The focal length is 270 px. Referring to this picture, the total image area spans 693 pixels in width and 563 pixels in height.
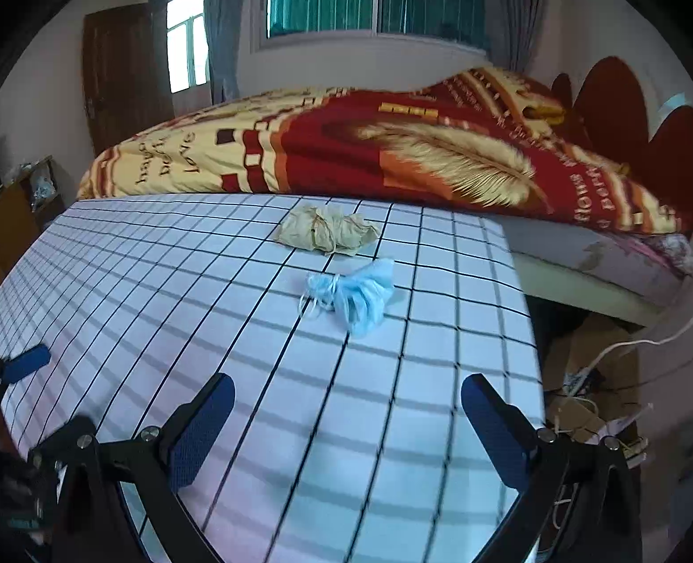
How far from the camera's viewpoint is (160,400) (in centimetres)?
16.8

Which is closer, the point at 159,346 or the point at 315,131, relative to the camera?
the point at 159,346

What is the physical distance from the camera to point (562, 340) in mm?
636

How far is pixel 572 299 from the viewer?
0.47 m

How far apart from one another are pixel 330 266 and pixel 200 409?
21.9 centimetres

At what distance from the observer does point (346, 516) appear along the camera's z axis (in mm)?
117

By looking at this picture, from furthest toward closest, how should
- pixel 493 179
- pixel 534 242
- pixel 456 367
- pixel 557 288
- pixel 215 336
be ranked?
1. pixel 557 288
2. pixel 534 242
3. pixel 493 179
4. pixel 215 336
5. pixel 456 367

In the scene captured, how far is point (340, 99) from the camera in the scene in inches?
27.28

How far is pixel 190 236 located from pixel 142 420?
10.35 inches

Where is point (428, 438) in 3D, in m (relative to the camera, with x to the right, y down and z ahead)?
(0.056, 0.104, 0.154)

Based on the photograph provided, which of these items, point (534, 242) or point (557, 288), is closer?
point (534, 242)

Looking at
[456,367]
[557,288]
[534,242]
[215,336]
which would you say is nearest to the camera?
[456,367]

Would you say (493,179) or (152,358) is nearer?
(152,358)

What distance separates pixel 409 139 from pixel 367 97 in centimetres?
50.7

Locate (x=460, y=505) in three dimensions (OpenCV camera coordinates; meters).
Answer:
(0.072, 0.139, 0.116)

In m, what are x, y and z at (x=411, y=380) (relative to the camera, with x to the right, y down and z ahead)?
(0.048, 0.073, 0.188)

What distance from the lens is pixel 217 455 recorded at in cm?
14.3

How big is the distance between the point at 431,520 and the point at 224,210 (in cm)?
45.2

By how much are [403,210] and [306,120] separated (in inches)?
10.46

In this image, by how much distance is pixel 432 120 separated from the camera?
442 millimetres

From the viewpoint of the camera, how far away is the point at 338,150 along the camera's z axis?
39.4 centimetres

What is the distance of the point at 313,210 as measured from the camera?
0.961ft

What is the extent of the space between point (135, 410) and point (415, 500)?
0.743ft
